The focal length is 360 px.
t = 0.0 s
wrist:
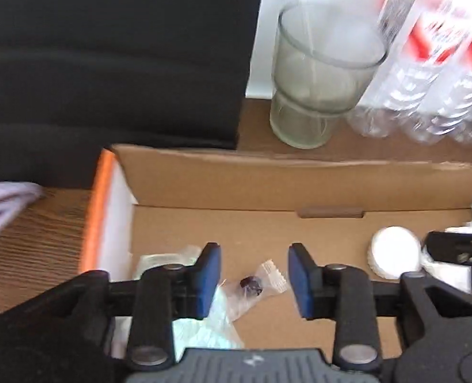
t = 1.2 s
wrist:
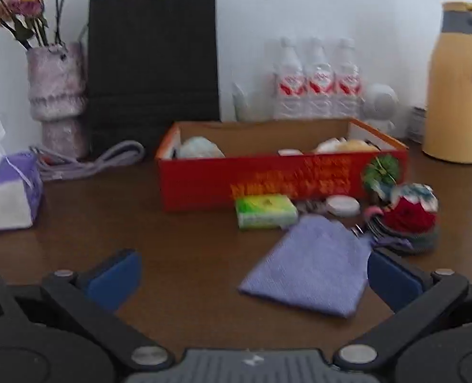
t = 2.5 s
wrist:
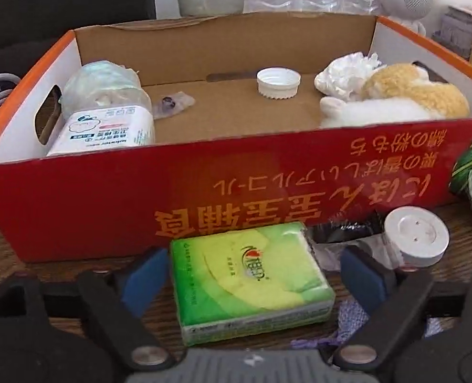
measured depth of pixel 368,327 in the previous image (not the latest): 24cm
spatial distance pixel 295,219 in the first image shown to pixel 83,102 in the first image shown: 18cm
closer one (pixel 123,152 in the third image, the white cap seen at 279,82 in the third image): Pixel 123,152 in the third image
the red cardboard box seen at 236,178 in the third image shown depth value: 16cm
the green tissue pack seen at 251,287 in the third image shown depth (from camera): 15cm
